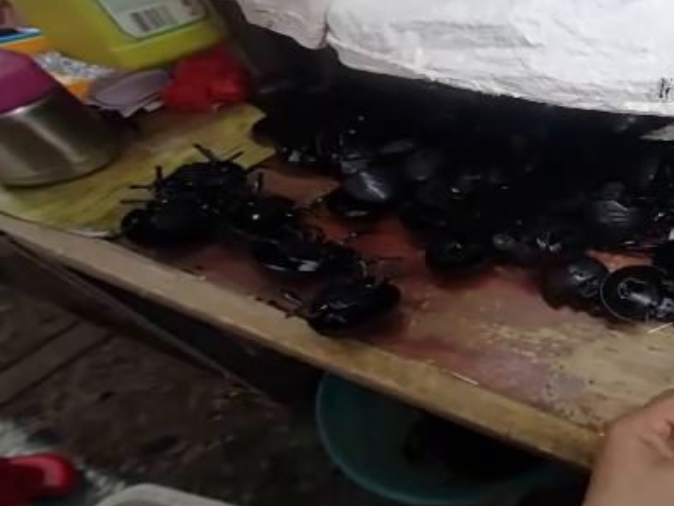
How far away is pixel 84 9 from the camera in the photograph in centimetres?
47.8

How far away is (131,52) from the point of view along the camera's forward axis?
1.682 feet

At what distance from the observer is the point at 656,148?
383mm

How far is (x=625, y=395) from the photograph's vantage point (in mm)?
357

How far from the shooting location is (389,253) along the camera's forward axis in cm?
47.7

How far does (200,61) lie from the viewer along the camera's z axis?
0.629 m

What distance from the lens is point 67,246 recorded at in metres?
0.567

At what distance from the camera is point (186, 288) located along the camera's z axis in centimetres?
51.9

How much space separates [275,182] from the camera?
1.788 feet

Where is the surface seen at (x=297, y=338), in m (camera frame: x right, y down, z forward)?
(-0.019, 0.069, 0.457)

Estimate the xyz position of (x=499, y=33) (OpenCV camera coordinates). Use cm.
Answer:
(7.6, -17.9, 34.7)
